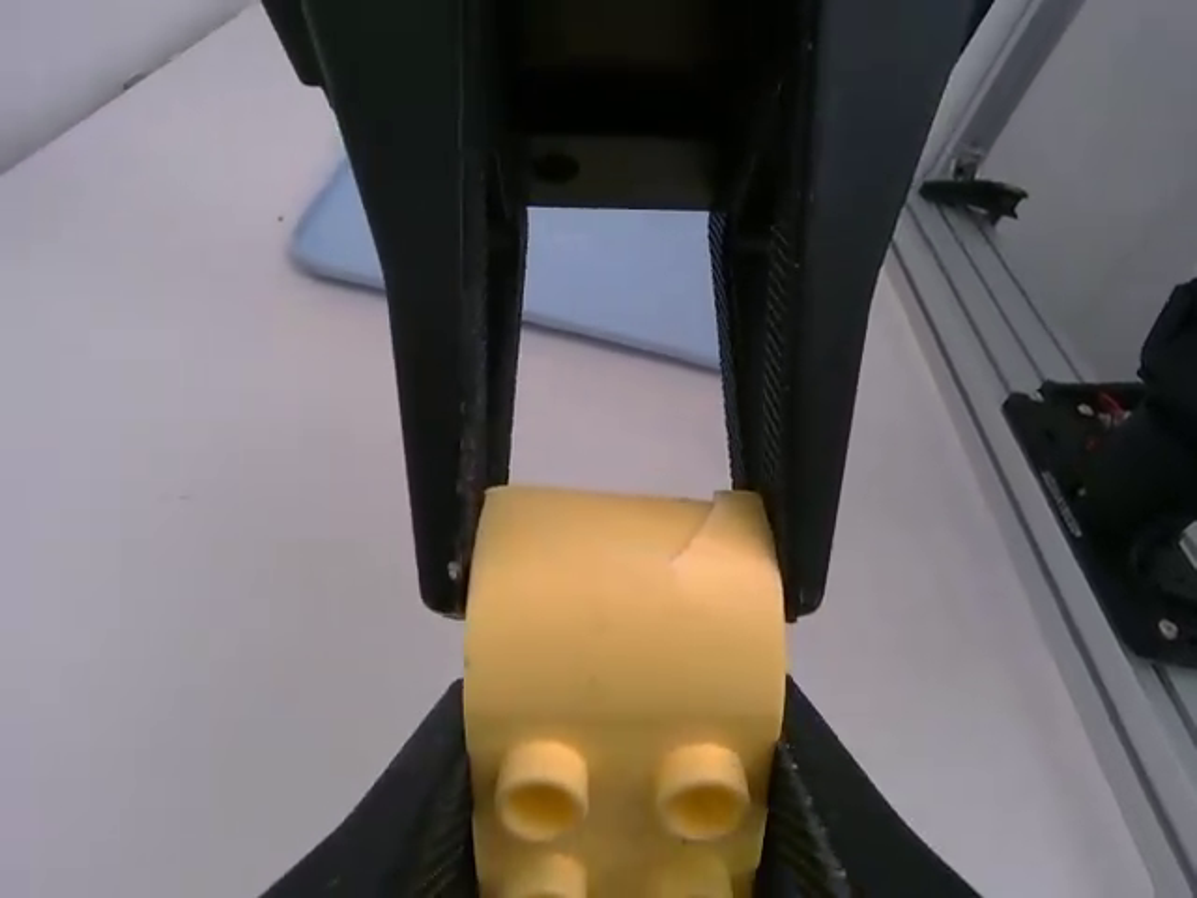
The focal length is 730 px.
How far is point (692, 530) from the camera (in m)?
0.078
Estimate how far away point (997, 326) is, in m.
0.606
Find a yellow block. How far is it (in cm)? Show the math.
Position in the image: (623, 608)
Edges: (464, 691), (784, 691)
Span in pixels = 784 - 464 = 320 px
True span ≈ 3.2 cm
Depth = focal length * true span / span in pixels = 730 * 3.2 / 320 = 7.3 cm
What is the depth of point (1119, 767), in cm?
36.3
